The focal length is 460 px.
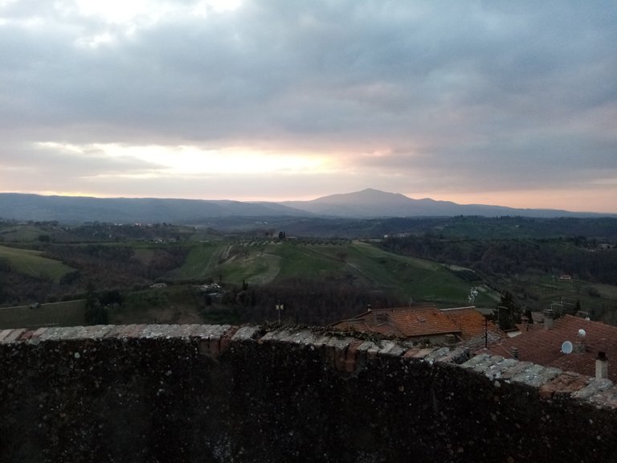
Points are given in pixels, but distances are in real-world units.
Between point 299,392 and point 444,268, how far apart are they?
67473 millimetres

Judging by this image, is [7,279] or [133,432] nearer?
[133,432]

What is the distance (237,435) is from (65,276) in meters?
56.4

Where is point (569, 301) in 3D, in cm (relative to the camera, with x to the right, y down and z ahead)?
(2666, 719, 4753)

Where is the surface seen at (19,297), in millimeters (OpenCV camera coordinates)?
(-29114, 6681, 46844)

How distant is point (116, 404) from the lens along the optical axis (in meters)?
4.66

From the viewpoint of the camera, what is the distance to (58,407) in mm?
4727

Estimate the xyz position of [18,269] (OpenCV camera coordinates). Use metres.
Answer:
(-32.99, 4.35, 52.94)

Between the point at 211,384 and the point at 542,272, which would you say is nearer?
the point at 211,384

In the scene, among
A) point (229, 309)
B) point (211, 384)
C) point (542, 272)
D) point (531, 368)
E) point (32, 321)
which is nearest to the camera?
point (531, 368)

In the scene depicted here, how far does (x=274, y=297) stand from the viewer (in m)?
48.0

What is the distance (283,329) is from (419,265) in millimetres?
66318

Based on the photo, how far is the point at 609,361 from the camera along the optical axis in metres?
11.0

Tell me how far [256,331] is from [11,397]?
2.60 m

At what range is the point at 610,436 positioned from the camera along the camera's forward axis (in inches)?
120

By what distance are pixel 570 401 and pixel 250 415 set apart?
8.96 ft

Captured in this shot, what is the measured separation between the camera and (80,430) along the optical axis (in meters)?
4.68

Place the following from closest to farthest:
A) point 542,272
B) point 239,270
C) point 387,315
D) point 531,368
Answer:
1. point 531,368
2. point 387,315
3. point 239,270
4. point 542,272

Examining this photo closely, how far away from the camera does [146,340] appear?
4.73m

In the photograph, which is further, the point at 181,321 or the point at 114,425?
the point at 181,321

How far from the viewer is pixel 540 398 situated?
335cm

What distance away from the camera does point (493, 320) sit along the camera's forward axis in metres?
28.1

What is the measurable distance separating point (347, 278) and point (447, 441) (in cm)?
5581
